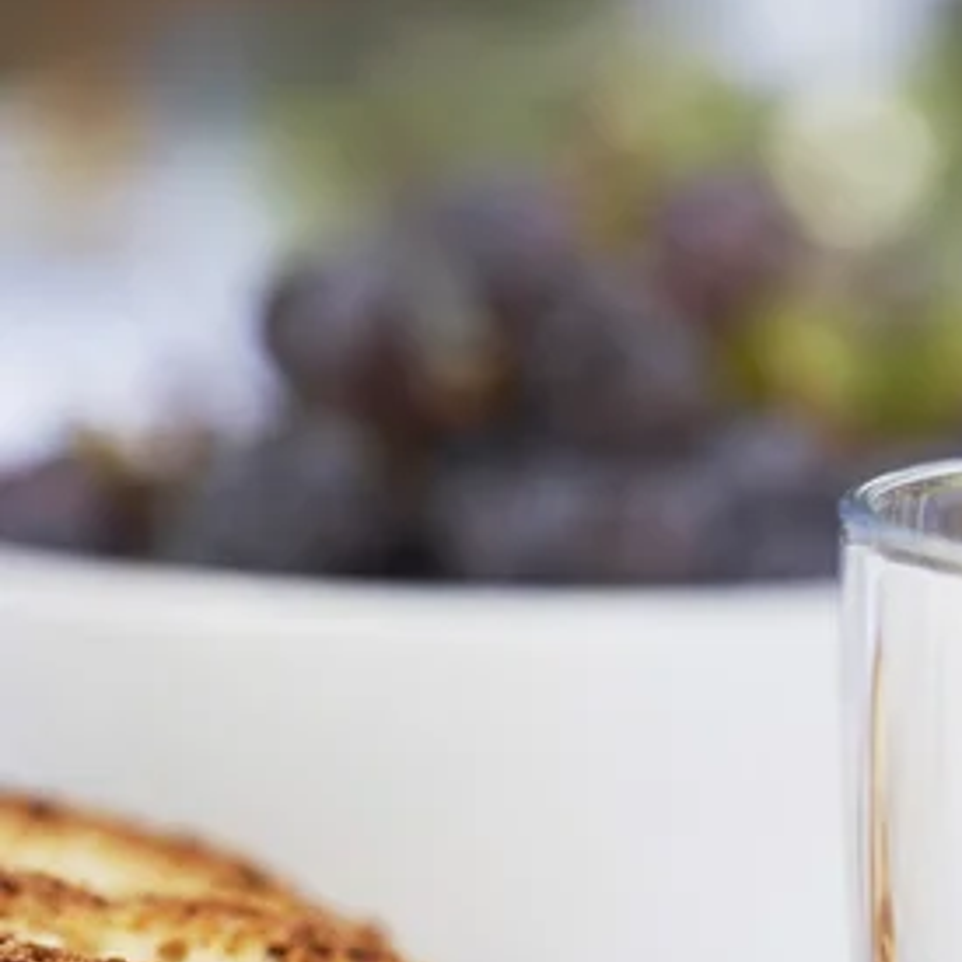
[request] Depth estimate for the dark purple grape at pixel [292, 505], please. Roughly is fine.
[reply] Approx. 0.47m.
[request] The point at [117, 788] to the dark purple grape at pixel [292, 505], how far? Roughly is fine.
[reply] Approx. 0.03m.
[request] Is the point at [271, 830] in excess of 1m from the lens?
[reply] No.
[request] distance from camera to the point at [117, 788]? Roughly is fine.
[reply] Approx. 0.45m.
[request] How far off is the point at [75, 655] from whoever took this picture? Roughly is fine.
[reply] Approx. 0.45m.
